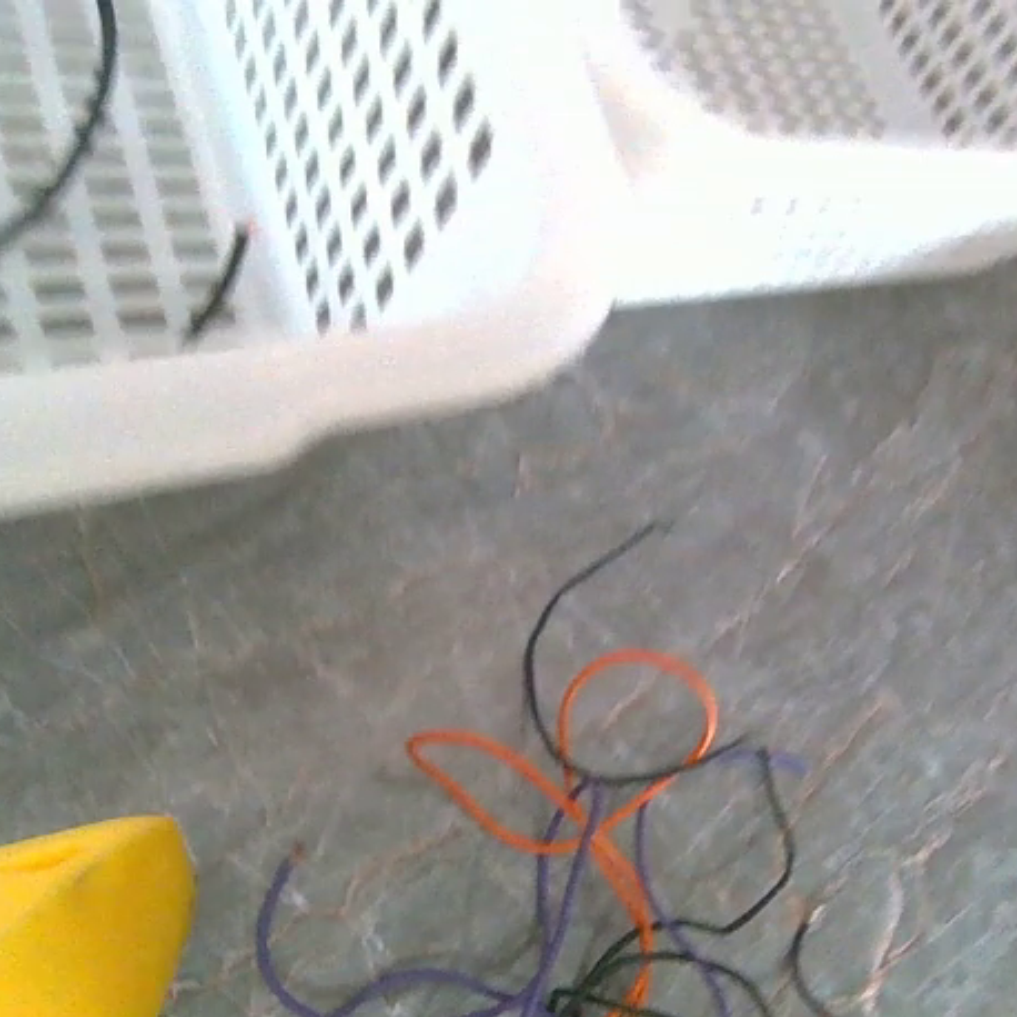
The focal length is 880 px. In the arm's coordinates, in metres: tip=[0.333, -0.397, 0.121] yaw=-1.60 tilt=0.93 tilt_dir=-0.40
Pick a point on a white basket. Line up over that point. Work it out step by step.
White basket: pixel (813, 143)
Spot straight below the gripper: (380, 879)
Error right in the image: about 0.050 m
Error up in the image: about 0.130 m
Image right, in the arm's axes = (cos(yaw), sin(yaw)) = (cos(-1.60), sin(-1.60)) = (-0.029, -1.000)
Image up, in the arm's axes = (-sin(yaw), cos(yaw)) = (1.000, -0.029)
Move = error right * image right + error up * image up = 0.050 * (-0.029, -1.000) + 0.130 * (1.000, -0.029) = (0.129, -0.054) m
Goal = tip + move = (0.333, -0.397) + (0.129, -0.054) = (0.462, -0.451) m
Distance to move = sqrt(0.129^2 + (-0.054)^2) = 0.140 m
Already lined up (within 0.02 m)? 0.140 >= 0.02, so no
